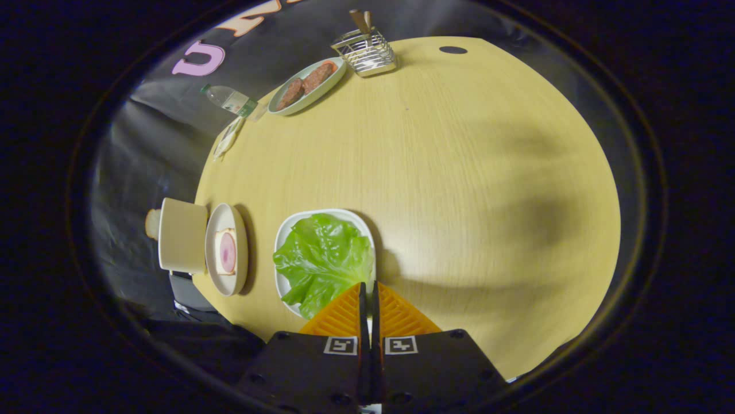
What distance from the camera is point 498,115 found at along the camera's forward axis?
0.159 m

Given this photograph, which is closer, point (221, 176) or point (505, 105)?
point (505, 105)

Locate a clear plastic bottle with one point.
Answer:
[228,99]

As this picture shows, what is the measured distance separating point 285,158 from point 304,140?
4.9 cm

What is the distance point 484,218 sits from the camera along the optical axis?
0.501ft

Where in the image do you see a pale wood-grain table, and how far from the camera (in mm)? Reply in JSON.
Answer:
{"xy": [459, 172], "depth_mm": 170}

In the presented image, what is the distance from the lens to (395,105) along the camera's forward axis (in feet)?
0.715

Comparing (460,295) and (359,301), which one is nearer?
(359,301)

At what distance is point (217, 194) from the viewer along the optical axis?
407 millimetres

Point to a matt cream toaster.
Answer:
[182,235]

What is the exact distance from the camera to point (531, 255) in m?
0.125

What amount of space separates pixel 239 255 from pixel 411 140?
0.317m

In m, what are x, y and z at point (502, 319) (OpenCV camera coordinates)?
(0.127, 0.117, 0.121)

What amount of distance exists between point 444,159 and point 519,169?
84 mm

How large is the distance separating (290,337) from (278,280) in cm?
17.6

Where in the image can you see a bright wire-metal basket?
[367,54]

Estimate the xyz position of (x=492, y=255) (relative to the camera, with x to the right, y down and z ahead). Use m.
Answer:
(0.110, 0.042, 0.143)

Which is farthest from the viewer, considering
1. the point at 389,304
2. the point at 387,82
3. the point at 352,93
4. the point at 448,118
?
the point at 352,93

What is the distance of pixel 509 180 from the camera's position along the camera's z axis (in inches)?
5.82

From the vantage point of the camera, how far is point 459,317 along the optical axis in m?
0.141

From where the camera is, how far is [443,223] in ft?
0.550
